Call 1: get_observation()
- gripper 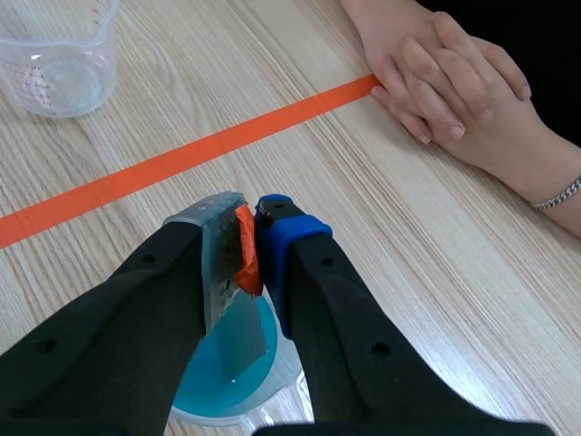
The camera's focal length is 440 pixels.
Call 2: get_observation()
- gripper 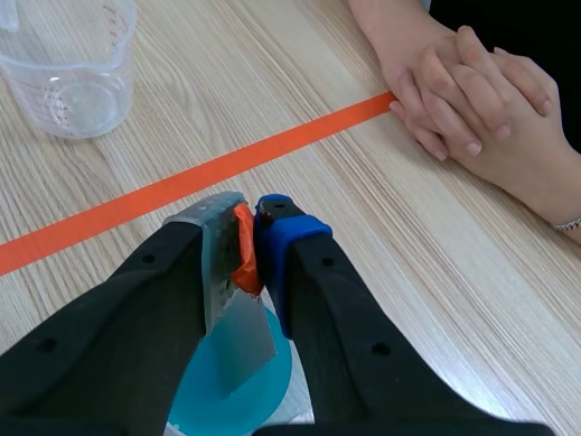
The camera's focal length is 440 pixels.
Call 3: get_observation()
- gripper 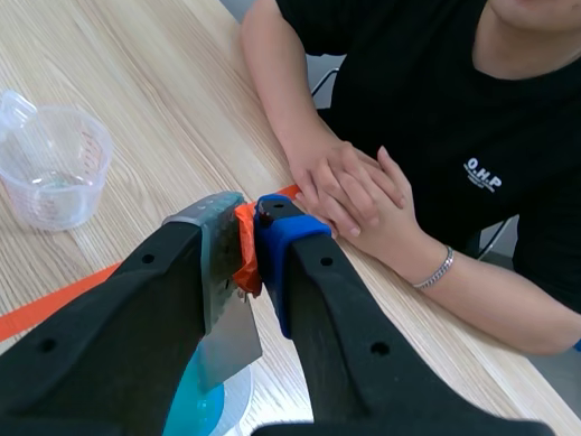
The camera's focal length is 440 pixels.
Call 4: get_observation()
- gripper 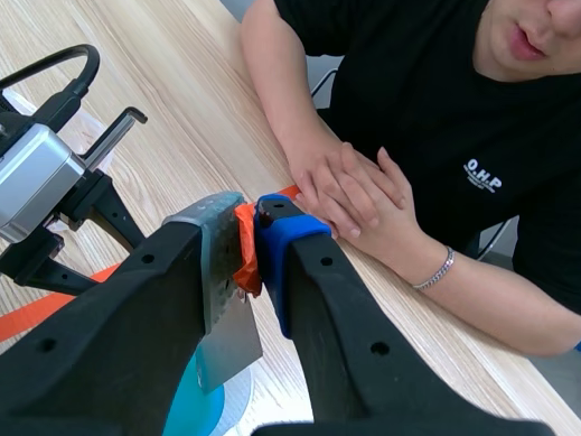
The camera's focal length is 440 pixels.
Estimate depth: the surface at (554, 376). The surface at (554, 376) has a depth from the camera of 164.3 cm.
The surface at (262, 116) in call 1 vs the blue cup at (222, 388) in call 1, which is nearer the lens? Looking at the surface at (262, 116) in call 1 and the blue cup at (222, 388) in call 1, what sits nearer the lens is the blue cup at (222, 388) in call 1.
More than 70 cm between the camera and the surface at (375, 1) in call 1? Nope
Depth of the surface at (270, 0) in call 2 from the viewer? The surface at (270, 0) in call 2 lies at roughly 44.5 cm from the camera.
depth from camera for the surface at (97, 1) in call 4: The camera is separated from the surface at (97, 1) in call 4 by 60.6 cm.
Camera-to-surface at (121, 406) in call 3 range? In camera coordinates, the surface at (121, 406) in call 3 has a depth of 7.6 cm.
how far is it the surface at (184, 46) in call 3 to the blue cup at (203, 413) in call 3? The surface at (184, 46) in call 3 and the blue cup at (203, 413) in call 3 are 49.6 cm apart.
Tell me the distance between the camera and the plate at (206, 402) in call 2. The camera is separated from the plate at (206, 402) in call 2 by 24.1 cm.
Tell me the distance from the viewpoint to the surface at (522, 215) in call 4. The surface at (522, 215) in call 4 sits 60.8 cm from the camera.
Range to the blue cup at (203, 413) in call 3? As far as I can tell, the blue cup at (203, 413) in call 3 is 36.0 cm from the camera.
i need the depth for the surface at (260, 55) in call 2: Seen from the camera, the surface at (260, 55) in call 2 lies at a depth of 40.6 cm.
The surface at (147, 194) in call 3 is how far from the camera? In camera coordinates, the surface at (147, 194) in call 3 has a depth of 47.8 cm.
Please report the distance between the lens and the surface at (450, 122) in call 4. Measured from the camera, the surface at (450, 122) in call 4 is 56.9 cm away.
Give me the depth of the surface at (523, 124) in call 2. Relative to the camera, the surface at (523, 124) in call 2 sits at a depth of 35.0 cm.
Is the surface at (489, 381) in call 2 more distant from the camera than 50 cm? Nope
